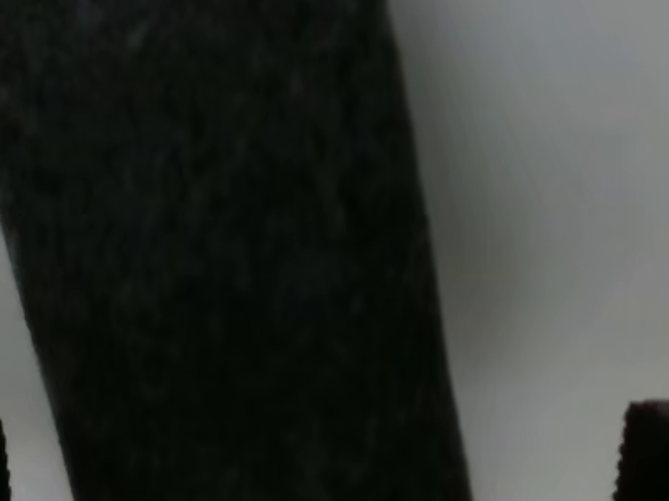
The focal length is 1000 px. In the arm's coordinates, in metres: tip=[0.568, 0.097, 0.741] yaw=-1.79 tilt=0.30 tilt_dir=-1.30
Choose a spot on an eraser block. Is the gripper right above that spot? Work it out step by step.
Eraser block: at (206, 252)
Going straight down, the gripper lands at: (325, 437)
Gap right in the picture: about -0.014 m
Gap up in the picture: about 0.027 m
Picture right, in the arm's axes = (cos(yaw), sin(yaw)) = (cos(-1.79), sin(-1.79)) = (-0.217, -0.976)
Picture up, in the arm's axes = (-sin(yaw), cos(yaw)) = (0.976, -0.217)
Move = gap right * picture right + gap up * picture up = -0.014 * (-0.217, -0.976) + 0.027 * (0.976, -0.217) = (0.029, 0.008) m
Goal = tip + move = (0.568, 0.097) + (0.029, 0.008) = (0.597, 0.105) m
Distance to move = sqrt(0.029^2 + 0.008^2) = 0.030 m
Lined up (within 0.02 m)? 0.030 >= 0.02, so no
